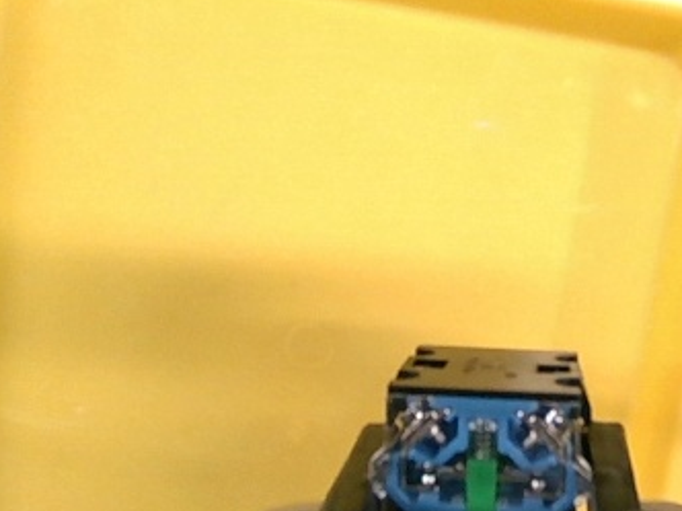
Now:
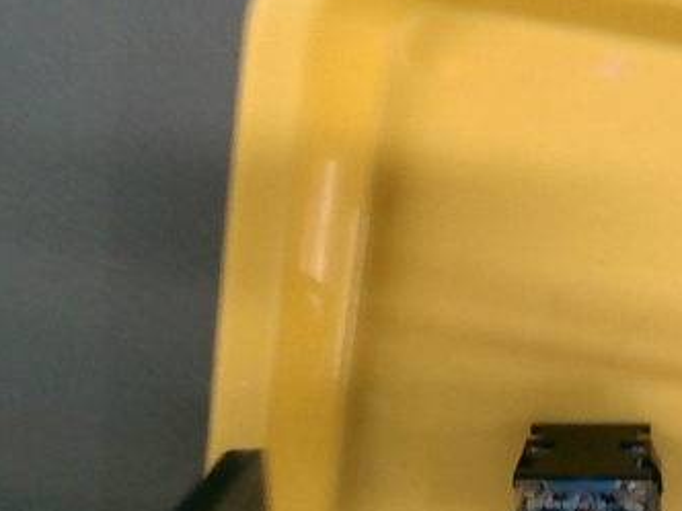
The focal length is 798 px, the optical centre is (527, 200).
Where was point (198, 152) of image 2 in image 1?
out of view
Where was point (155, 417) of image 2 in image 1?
out of view
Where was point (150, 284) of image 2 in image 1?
out of view
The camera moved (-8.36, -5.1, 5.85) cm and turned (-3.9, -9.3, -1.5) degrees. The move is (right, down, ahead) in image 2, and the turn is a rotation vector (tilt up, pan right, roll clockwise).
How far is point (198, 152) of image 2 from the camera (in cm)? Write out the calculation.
In image 1: out of view, so can't triangulate
Depth ≈ 21.6 cm
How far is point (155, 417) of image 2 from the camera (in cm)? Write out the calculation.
In image 1: out of view, so can't triangulate
Depth ≈ 23.3 cm
